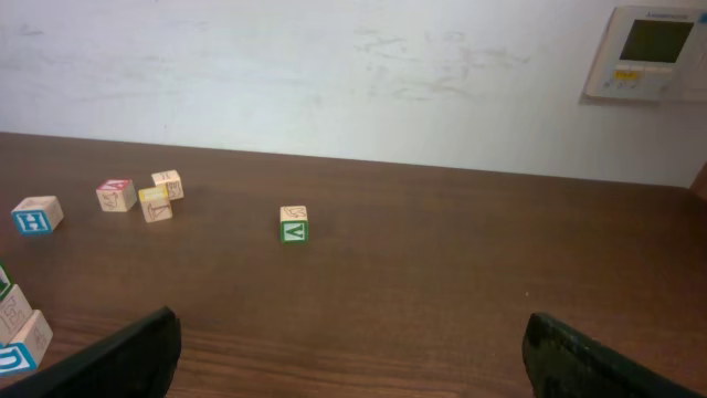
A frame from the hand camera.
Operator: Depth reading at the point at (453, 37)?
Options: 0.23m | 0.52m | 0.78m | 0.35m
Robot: 0.52m
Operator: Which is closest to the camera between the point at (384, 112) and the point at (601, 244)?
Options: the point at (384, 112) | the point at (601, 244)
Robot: the point at (601, 244)
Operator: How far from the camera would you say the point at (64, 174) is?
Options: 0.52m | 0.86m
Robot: 0.52m
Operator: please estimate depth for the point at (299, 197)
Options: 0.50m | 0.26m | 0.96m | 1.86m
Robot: 0.50m
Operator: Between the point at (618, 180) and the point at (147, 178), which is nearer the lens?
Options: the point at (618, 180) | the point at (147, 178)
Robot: the point at (147, 178)
